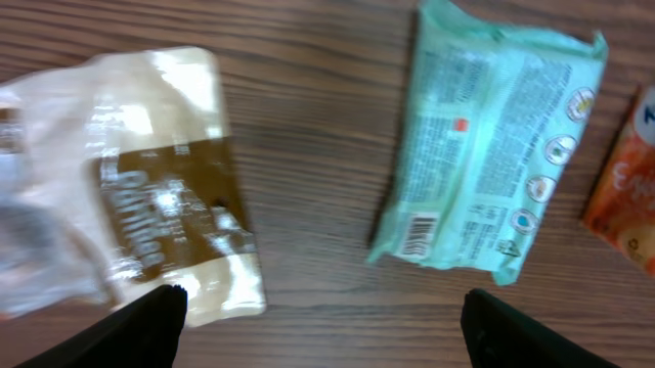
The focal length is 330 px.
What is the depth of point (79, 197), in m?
0.164
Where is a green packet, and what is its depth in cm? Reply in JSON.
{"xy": [506, 78], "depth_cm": 13.3}
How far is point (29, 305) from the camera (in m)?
0.208
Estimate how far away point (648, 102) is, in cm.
14.9
